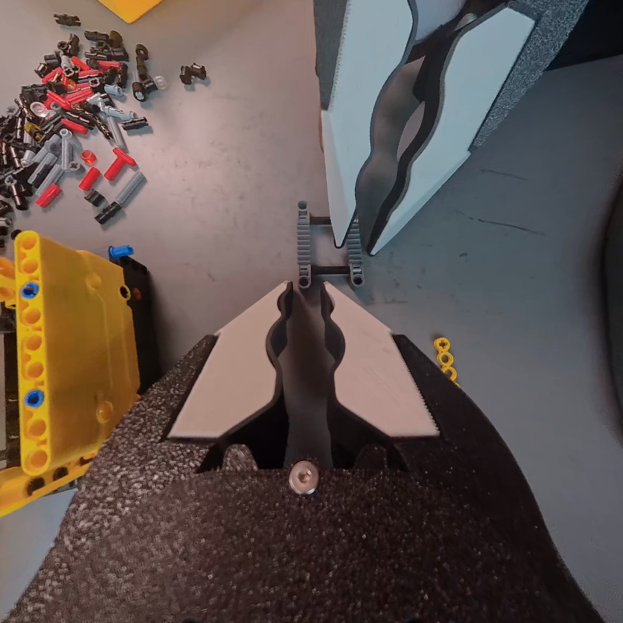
Measured from the camera, the yellow model at 74,337 is 3.4 inches away.
Between the yellow model at 74,337 and point 257,324, the distance is 2.4 inches.
Point 447,97 appears at a camera distance of 4.1 inches.
Relative to the camera, point 9,23 sits at a depth of 7.6 inches.
